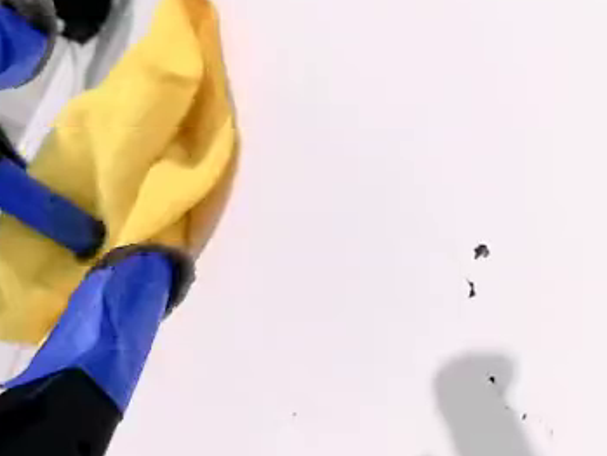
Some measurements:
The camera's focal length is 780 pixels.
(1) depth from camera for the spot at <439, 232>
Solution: I'd estimate 7.2 in.
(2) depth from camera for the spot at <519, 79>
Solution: I'd estimate 7.1 in.
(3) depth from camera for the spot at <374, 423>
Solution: I'd estimate 7.1 in.
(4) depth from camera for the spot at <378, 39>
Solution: I'd estimate 9.2 in.
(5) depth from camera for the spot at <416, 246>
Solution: I'd estimate 7.4 in.
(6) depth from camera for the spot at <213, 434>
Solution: I'd estimate 9.0 in.
